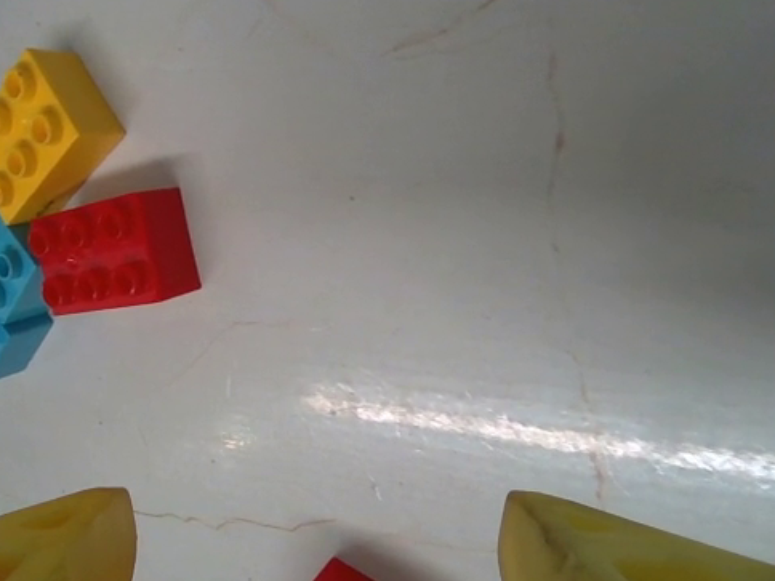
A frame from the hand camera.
If I widen the canvas only on the side opposite where the yellow brick seen at (42, 132) lies relative to the gripper, do I extend the right or left edge? right
If someone crossed the yellow brick seen at (42, 132) over to the gripper's opposite side, would it move left or right as seen by the camera? right
